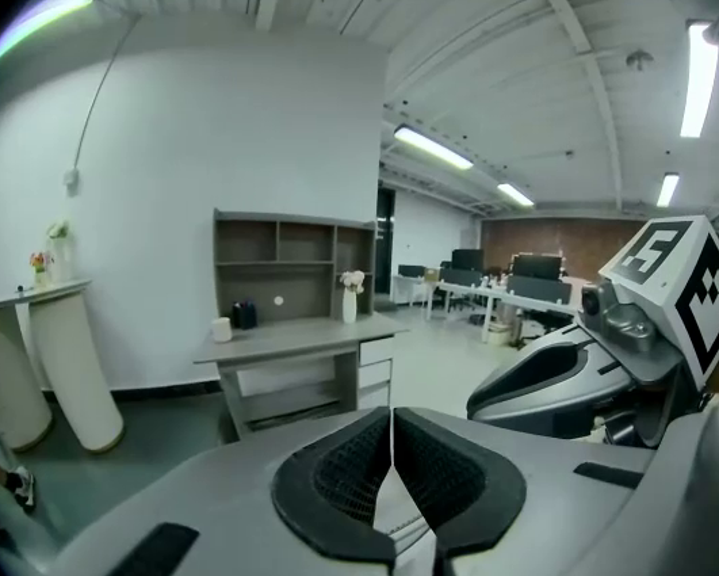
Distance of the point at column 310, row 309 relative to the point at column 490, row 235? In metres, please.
5.50m
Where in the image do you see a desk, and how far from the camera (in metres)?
column 295, row 340, 0.88m
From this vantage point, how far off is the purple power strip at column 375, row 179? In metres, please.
Purple power strip not found
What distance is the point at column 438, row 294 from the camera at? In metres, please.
4.42m
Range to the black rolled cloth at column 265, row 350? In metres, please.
Not in view
